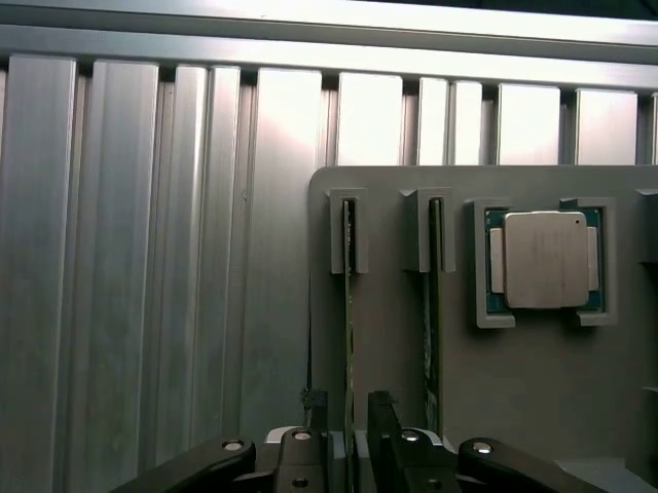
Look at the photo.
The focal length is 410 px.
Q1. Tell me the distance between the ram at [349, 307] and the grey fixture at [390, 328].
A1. 3.2 centimetres

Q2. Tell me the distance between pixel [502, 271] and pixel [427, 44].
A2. 11.7 centimetres

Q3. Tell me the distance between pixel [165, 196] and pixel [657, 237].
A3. 23.5 centimetres

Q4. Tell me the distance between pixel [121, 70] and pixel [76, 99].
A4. 2.6 centimetres

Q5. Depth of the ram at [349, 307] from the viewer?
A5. 16.8 centimetres

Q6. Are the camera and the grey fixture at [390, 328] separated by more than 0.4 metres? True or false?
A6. false

